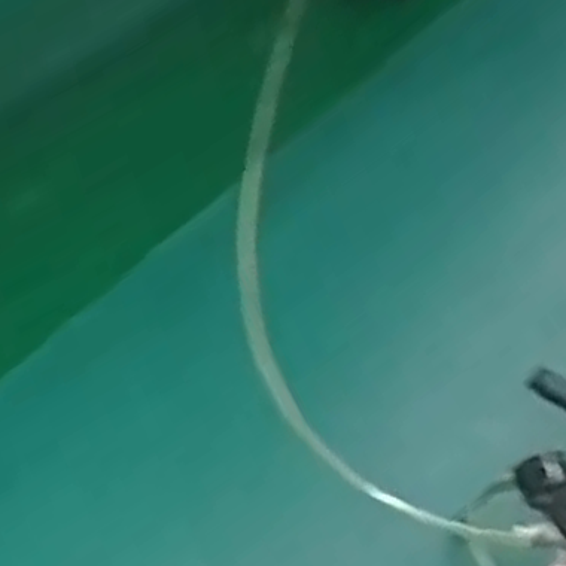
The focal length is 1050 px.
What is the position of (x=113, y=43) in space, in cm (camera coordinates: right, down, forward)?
(-13.1, -18.6, 80.9)

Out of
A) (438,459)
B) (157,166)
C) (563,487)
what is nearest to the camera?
(563,487)

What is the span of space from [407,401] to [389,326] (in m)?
0.078

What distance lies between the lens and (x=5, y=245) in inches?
33.79

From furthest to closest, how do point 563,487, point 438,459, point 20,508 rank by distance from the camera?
point 438,459, point 20,508, point 563,487

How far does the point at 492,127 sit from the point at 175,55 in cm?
40.1

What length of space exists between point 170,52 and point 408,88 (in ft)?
1.238

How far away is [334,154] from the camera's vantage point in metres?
1.101

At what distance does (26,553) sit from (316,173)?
1.875 ft

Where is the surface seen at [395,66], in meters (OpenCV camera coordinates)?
(0.116, -0.224, 1.096)

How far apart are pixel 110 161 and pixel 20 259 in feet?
0.382

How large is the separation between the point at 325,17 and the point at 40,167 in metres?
0.404

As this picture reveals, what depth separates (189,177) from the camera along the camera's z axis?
79.1cm

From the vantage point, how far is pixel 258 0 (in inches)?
29.57

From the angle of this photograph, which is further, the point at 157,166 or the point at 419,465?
the point at 419,465

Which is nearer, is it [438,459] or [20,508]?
[20,508]

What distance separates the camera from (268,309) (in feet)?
3.662

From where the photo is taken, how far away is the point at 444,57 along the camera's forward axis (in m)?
1.110

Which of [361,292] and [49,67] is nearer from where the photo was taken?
[49,67]

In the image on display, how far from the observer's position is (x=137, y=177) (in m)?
0.814

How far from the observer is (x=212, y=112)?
0.776 m

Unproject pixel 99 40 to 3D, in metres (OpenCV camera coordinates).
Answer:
(-0.144, -0.190, 0.816)

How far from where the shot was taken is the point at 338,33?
1.108 meters
